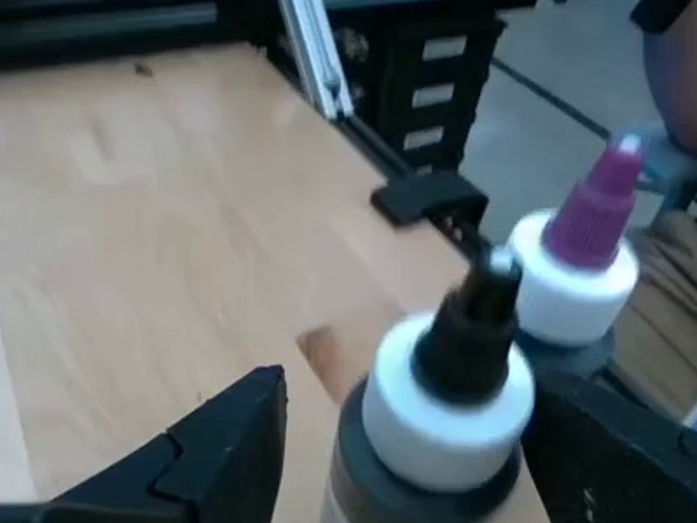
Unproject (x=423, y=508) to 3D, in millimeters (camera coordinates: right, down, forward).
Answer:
(12, 40, 90)

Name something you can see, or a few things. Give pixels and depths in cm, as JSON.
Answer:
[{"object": "dark food coloring bottle", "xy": [432, 415], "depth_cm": 8.3}]

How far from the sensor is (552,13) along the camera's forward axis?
108.94 inches

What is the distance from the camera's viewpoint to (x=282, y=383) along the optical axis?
0.321 ft

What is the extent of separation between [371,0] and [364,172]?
0.673ft

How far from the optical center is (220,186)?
0.909ft

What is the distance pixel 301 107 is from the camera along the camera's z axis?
341 mm

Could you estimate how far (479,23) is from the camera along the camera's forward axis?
1.608ft

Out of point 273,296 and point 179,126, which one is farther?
point 179,126

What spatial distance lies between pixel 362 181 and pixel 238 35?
6.79 inches

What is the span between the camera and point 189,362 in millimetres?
199

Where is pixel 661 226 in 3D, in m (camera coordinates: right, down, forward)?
(0.334, -0.037, 0.607)

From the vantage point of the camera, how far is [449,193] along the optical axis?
0.278 m

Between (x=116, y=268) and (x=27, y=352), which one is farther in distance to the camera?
(x=116, y=268)

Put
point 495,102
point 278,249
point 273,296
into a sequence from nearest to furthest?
point 273,296
point 278,249
point 495,102

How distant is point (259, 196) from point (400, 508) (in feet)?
0.667

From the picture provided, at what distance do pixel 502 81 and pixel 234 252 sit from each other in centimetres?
211.5

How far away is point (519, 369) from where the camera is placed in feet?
0.295
